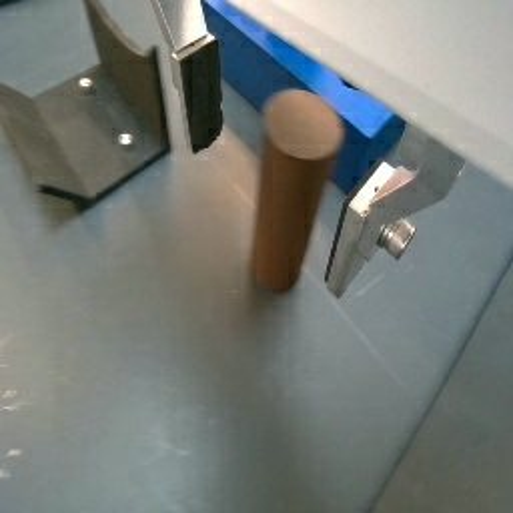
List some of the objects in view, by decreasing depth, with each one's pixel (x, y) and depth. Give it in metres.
1. blue plastic block: [259, 65], 0.283 m
2. black metal bracket: [87, 135], 0.276 m
3. brown wooden cylinder: [303, 137], 0.153 m

